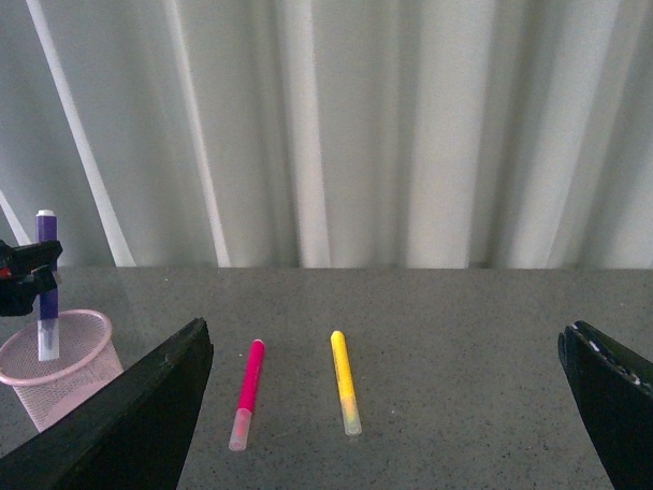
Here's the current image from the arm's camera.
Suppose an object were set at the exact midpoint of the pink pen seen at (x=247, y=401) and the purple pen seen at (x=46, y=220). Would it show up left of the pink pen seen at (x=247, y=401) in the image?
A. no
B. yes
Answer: B
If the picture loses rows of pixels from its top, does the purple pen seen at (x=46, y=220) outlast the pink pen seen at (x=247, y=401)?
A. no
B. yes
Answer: A
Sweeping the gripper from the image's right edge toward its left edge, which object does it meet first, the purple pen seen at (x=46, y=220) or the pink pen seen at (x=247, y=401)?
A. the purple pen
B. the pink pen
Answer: B
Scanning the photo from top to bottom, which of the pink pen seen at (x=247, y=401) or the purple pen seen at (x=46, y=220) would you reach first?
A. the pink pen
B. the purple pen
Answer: B
